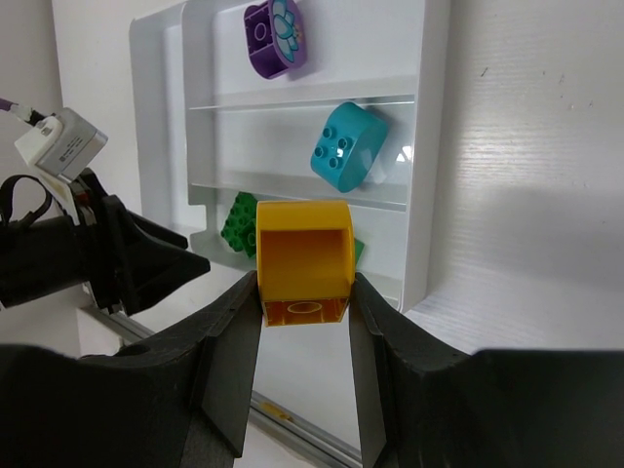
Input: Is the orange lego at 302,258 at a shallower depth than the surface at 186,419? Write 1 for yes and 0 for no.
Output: 0
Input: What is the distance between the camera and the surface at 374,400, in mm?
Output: Approximately 72 mm
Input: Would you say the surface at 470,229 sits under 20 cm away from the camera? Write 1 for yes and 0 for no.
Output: 0
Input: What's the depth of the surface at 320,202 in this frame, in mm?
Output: Approximately 137 mm
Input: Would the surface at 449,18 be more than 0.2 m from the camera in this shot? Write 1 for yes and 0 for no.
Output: 1
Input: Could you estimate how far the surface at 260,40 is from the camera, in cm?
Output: Approximately 31.8 cm
